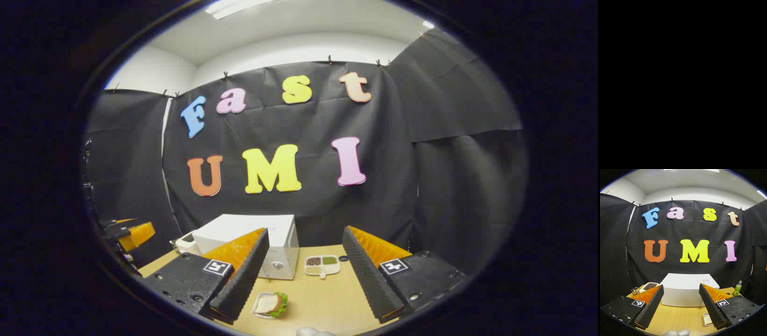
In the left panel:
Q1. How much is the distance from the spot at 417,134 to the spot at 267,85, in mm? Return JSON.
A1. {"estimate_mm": 1057}

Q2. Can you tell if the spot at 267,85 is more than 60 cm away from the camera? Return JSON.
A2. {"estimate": true}

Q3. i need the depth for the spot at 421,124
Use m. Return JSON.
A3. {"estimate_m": 0.615}

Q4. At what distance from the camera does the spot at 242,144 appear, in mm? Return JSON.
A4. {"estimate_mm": 909}

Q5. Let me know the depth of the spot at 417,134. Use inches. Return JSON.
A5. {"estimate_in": 26.4}

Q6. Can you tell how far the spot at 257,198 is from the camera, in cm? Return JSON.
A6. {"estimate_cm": 90.2}

